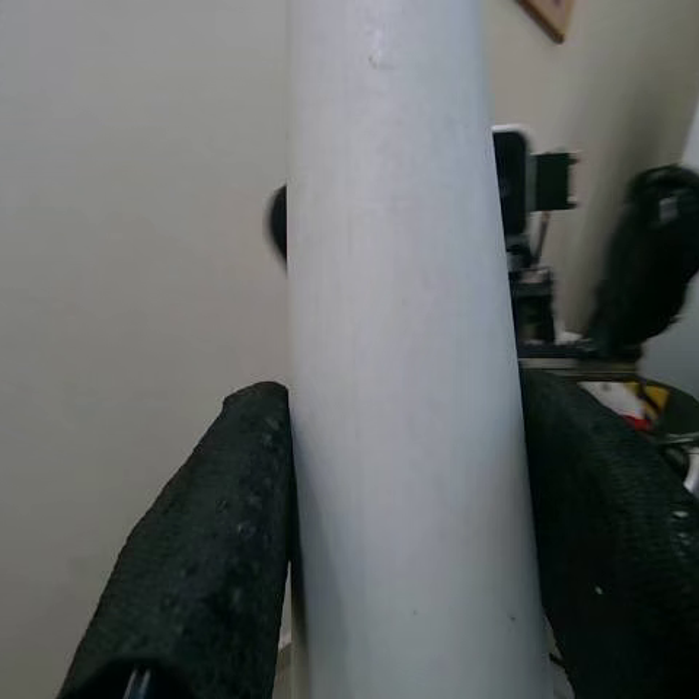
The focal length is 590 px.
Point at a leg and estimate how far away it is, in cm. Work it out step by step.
Pixel: (399, 366)
Endpoints: (292, 357), (513, 343)
Size in the image = sqrt((513 - 292)^2 + (357 - 343)^2) = 221 px
Physical size: about 3.3 cm
Depth = focal length * physical size / size in the image = 590 * 3.3 / 221 = 8.8 cm
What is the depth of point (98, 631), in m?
0.06
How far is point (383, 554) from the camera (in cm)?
7.6
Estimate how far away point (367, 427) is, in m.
0.08
